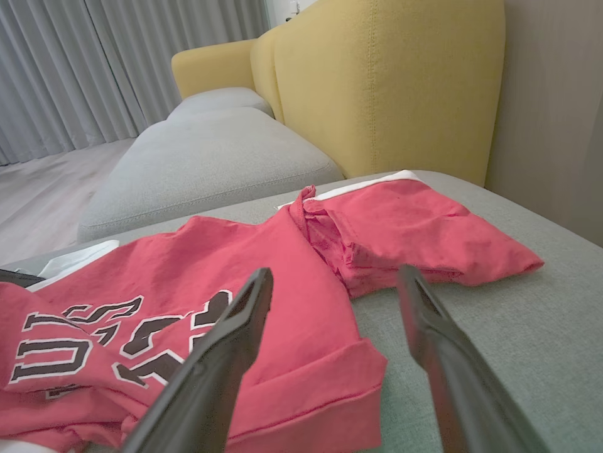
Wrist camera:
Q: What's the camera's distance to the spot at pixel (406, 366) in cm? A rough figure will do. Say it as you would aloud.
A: Nineteen centimetres
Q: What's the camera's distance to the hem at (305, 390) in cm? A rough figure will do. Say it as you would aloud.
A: Fifteen centimetres
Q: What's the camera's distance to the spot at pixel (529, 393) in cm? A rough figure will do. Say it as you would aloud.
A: Sixteen centimetres
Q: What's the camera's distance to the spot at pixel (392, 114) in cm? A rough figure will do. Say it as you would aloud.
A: Fifty-eight centimetres
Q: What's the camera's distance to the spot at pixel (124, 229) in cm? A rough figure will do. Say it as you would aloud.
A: Sixty-one centimetres
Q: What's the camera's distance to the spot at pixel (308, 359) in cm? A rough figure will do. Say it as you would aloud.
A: Seventeen centimetres
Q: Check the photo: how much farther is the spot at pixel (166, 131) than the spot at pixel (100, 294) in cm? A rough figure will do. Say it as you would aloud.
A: Eighty-six centimetres
